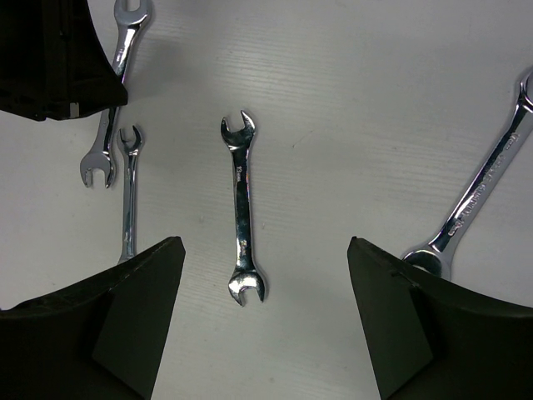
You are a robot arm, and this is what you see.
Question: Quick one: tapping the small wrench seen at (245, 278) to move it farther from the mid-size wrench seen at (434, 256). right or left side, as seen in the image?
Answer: right

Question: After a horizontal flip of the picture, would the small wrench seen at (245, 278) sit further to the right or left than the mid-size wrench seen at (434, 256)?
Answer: right

